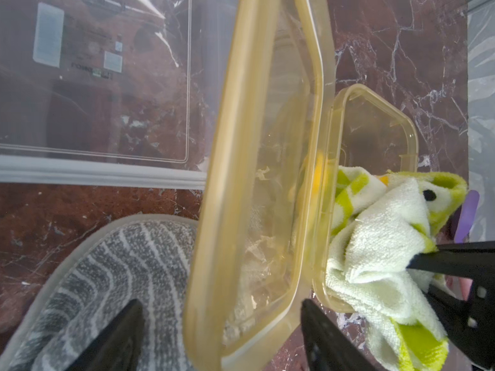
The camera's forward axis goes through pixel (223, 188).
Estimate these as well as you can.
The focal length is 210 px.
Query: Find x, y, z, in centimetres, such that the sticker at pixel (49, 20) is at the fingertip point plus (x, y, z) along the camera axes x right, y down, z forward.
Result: (-10.9, -15.0, 3.9)
